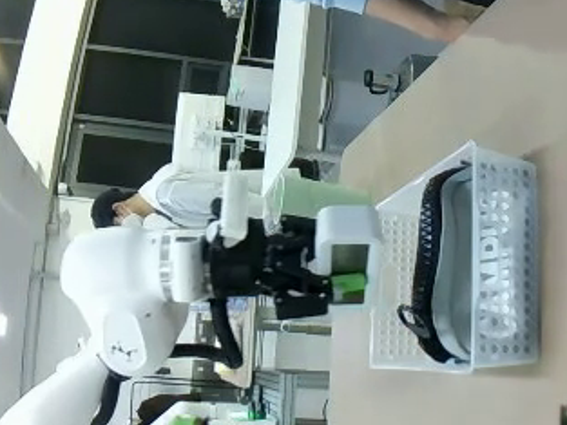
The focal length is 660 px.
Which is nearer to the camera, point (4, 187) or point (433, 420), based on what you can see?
point (433, 420)

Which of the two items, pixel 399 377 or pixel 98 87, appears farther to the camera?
pixel 98 87

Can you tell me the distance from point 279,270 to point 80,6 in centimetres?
460.7

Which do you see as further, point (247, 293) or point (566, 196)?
point (247, 293)

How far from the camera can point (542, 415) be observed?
536mm

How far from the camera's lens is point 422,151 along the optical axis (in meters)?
0.91

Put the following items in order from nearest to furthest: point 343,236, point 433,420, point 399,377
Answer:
point 343,236
point 433,420
point 399,377

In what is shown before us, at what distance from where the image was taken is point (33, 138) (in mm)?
4791

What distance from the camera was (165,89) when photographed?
17.381 feet

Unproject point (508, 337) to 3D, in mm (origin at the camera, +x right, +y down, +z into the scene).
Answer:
(199, 112, 551)

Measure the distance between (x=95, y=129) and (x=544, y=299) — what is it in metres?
5.12

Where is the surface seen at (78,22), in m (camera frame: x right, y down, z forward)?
(-1.598, -1.458, 4.746)

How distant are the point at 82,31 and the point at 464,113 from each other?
15.405 ft

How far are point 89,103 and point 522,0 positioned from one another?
5.02 m

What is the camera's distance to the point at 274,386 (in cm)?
233.5

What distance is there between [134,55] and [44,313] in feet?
7.28

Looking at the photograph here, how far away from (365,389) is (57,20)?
14.790ft

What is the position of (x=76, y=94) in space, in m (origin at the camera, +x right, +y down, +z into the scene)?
(-1.735, -0.978, 5.228)

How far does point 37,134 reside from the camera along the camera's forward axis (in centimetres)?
478.9

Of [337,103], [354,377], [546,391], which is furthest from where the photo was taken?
[337,103]

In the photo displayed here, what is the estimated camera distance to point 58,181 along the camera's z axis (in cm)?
529.4

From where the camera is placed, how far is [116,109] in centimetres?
528.5

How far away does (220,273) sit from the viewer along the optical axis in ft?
2.33
